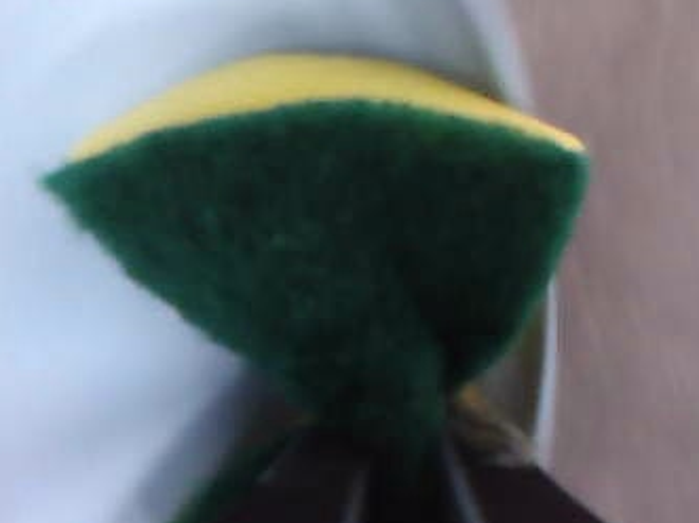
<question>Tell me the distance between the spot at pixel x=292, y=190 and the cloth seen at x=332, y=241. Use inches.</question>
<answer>0.4 in.</answer>
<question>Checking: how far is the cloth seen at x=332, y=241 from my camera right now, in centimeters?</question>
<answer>12.1 cm.</answer>
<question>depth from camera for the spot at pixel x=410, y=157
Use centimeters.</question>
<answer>12.5 cm.</answer>
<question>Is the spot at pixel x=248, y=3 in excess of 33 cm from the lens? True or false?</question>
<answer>False.</answer>
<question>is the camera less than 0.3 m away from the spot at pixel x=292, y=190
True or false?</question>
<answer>True.</answer>
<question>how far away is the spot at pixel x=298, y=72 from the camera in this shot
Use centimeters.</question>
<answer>18.7 cm.</answer>
